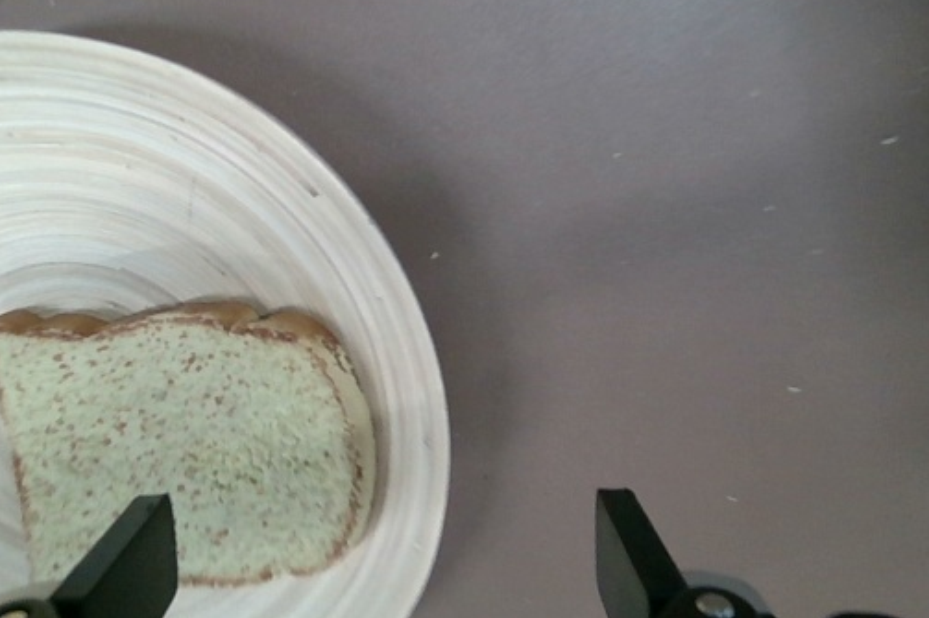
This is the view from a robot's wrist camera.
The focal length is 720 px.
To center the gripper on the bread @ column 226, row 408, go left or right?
left
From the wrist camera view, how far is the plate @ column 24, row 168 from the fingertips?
19cm
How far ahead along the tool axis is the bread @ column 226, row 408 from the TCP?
10cm
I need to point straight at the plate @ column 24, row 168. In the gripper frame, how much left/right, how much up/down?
left 14cm / up 8cm
